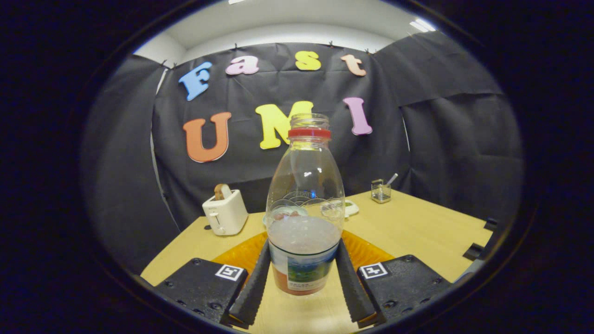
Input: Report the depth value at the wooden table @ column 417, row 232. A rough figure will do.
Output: 34 cm.
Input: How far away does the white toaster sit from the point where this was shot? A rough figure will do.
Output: 50 cm.
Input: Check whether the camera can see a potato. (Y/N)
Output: N.
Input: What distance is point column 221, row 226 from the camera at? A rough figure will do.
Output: 50 cm.
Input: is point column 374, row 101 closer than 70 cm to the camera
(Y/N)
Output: N.
